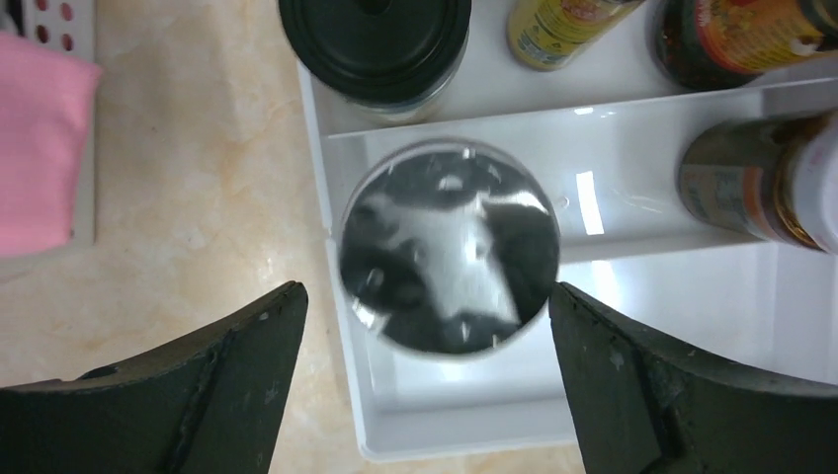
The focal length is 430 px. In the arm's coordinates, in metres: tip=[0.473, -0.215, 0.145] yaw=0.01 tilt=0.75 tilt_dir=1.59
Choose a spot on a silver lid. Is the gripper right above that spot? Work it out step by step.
Silver lid: pixel (450, 247)
Where the gripper would land: (426, 292)
Error right in the picture ≈ 0.006 m
Error up in the picture ≈ 0.022 m
Picture right, in the arm's axes = (cos(yaw), sin(yaw)) = (cos(0.01), sin(0.01)) = (1.000, 0.010)
Picture up, in the arm's axes = (-sin(yaw), cos(yaw)) = (-0.010, 1.000)
Move = error right · picture right + error up · picture up = 0.006 · (1.000, 0.010) + 0.022 · (-0.010, 1.000) = (0.006, 0.022) m
Goal = tip + move = (0.473, -0.215) + (0.006, 0.022) = (0.479, -0.193) m
Length of the move = √(0.006² + 0.022²) = 0.023 m
Lined up (within 0.02 m)? 0.023 ≥ 0.02, so no
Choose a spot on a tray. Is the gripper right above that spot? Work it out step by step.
Tray: pixel (632, 207)
Where the gripper would land: (426, 292)
Error right in the picture ≈ 0.123 m
Error up in the picture ≈ 0.024 m
Picture right, in the arm's axes = (cos(yaw), sin(yaw)) = (cos(0.01), sin(0.01)) = (1.000, 0.010)
Picture up, in the arm's axes = (-sin(yaw), cos(yaw)) = (-0.010, 1.000)
Move = error right · picture right + error up · picture up = 0.123 · (1.000, 0.010) + 0.024 · (-0.010, 1.000) = (0.123, 0.025) m
Goal = tip + move = (0.473, -0.215) + (0.123, 0.025) = (0.596, -0.190) m
Length of the move = √(0.123² + 0.025²) = 0.126 m
Lined up (within 0.02 m)? 0.126 ≥ 0.02, so no
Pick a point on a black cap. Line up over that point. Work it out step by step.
Black cap: pixel (374, 35)
Where the gripper would land: (426, 292)
Error right in the picture ≈ -0.017 m
Error up in the picture ≈ 0.084 m
Picture right, in the arm's axes = (cos(yaw), sin(yaw)) = (cos(0.01), sin(0.01)) = (1.000, 0.010)
Picture up, in the arm's axes = (-sin(yaw), cos(yaw)) = (-0.010, 1.000)
Move = error right · picture right + error up · picture up = -0.017 · (1.000, 0.010) + 0.084 · (-0.010, 1.000) = (-0.018, 0.084) m
Goal = tip + move = (0.473, -0.215) + (-0.018, 0.084) = (0.455, -0.131) m
Length of the move = √((-0.018)² + 0.084²) = 0.086 m
Lined up to begin with (within 0.02 m)? 0.086 ≥ 0.02, so no
